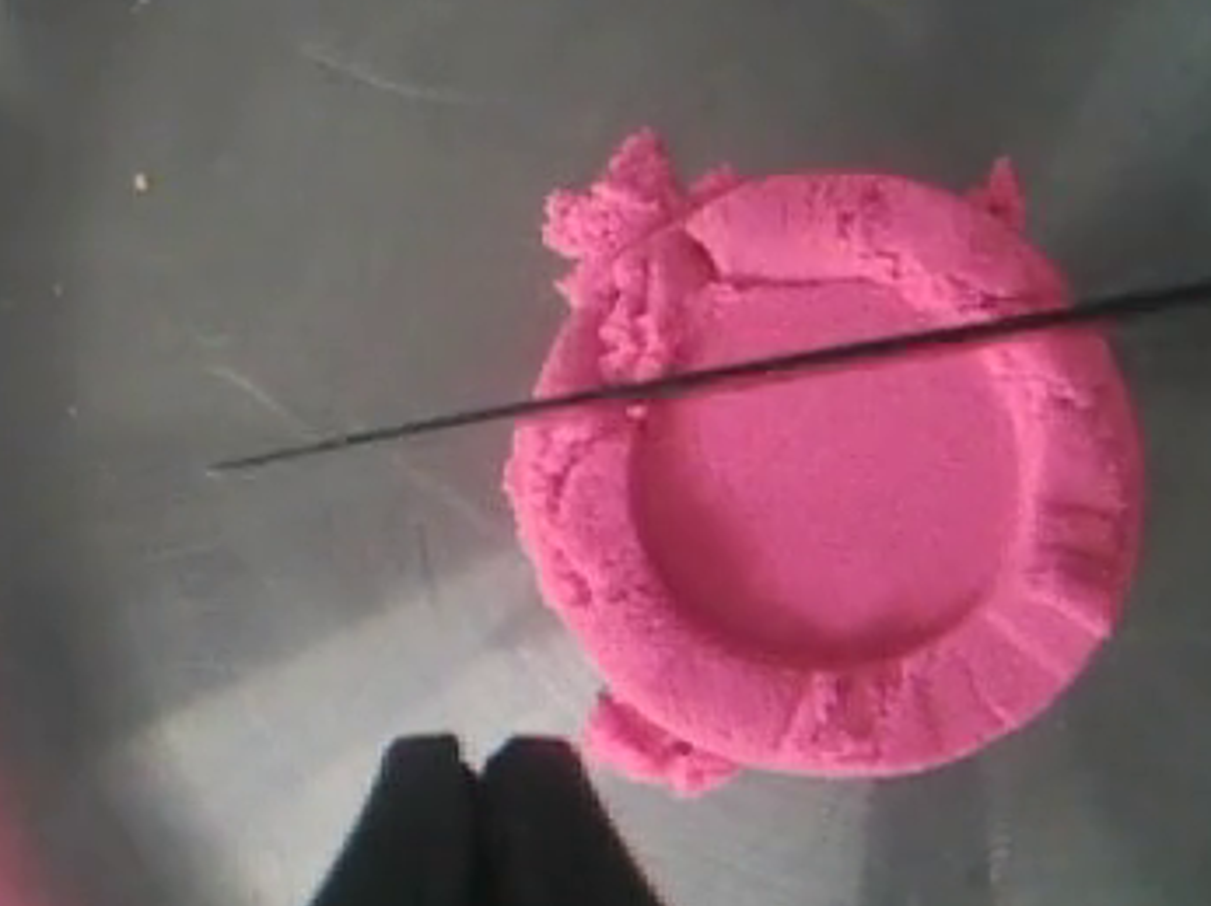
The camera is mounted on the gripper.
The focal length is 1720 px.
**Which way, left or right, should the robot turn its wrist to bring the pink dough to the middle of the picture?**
right

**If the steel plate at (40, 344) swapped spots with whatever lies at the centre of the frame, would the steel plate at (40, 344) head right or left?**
right

